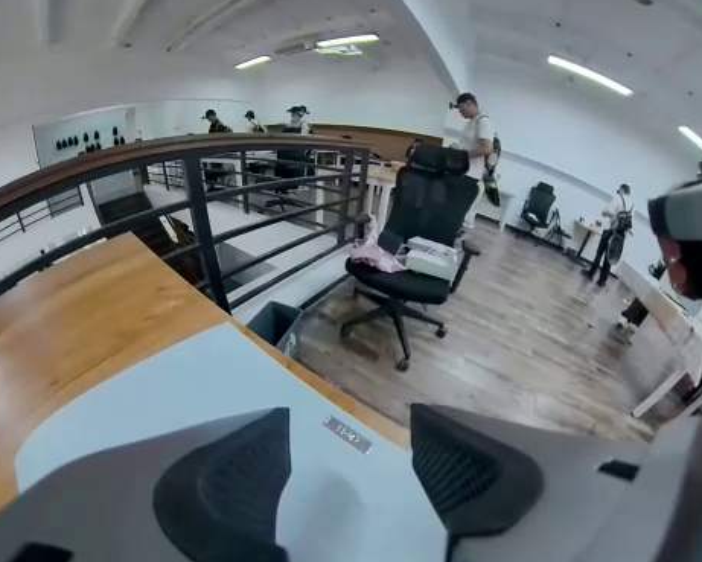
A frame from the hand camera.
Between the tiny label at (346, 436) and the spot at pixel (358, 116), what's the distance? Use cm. 611.5
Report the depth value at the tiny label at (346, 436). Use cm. 14.1
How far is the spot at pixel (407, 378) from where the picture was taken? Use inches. 43.0
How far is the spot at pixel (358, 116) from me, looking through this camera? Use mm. 4792
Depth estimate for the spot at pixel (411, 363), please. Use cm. 118.0
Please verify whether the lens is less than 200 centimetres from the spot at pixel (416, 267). yes
